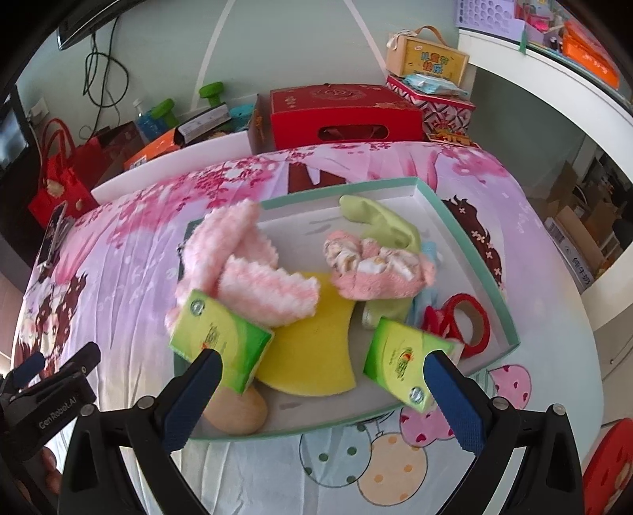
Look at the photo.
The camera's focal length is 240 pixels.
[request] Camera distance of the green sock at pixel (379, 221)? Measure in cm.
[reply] Roughly 23.3 cm.
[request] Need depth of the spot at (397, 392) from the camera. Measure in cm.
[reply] 14.3 cm from the camera.
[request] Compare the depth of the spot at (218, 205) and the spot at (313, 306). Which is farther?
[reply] The more distant is the spot at (218, 205).
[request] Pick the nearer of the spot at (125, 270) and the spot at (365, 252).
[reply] That would be the spot at (365, 252).
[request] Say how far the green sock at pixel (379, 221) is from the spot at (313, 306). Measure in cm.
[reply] I get 11.9 cm.
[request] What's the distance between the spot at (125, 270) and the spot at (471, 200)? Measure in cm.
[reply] About 50.1 cm apart.
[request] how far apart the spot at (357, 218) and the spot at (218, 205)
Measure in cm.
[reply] Around 19.3 cm.
